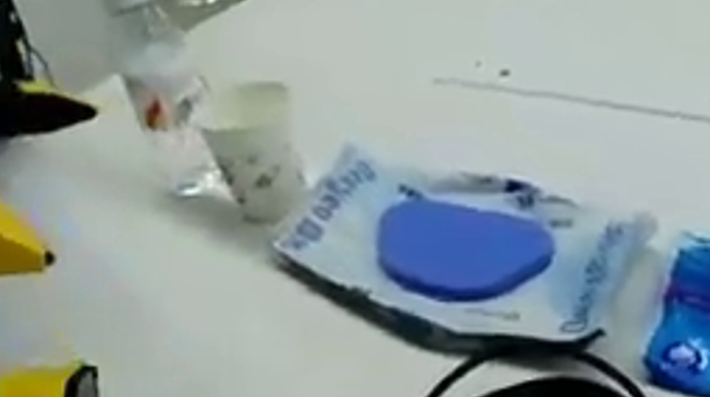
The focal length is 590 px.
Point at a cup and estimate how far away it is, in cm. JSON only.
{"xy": [266, 166], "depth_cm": 38.1}
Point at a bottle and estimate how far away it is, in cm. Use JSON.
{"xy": [166, 88], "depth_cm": 39.8}
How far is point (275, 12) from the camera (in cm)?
82.2
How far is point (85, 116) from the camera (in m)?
0.297
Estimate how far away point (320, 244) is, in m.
0.361
